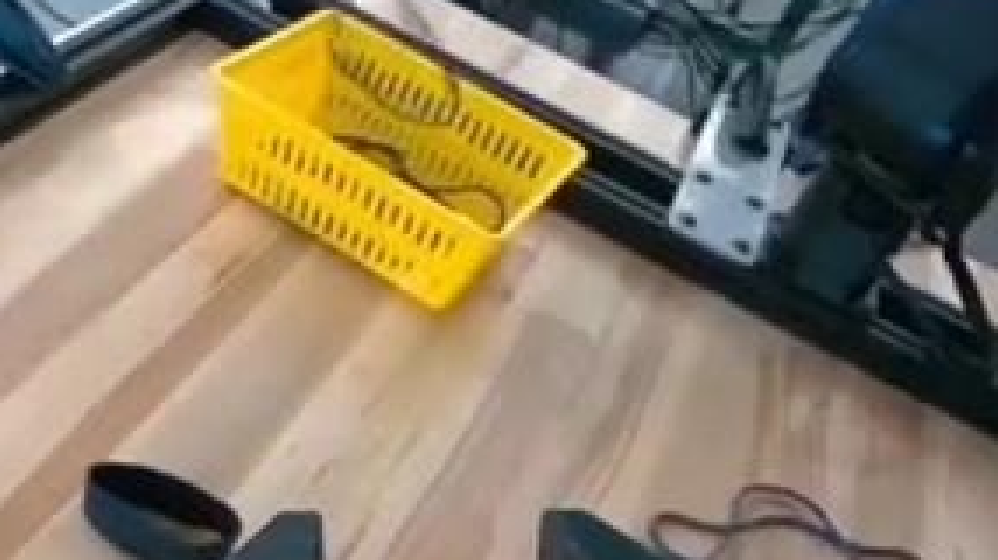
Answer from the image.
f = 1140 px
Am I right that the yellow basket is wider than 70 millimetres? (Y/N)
Y.

